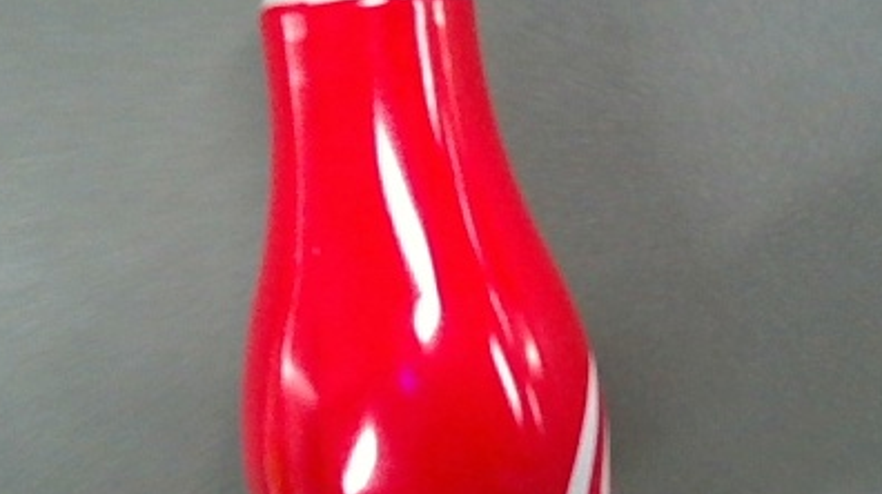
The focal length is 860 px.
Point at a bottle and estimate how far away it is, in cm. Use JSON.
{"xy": [426, 423], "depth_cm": 10.0}
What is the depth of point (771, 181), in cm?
16.0
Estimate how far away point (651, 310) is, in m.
0.162
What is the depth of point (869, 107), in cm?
15.8
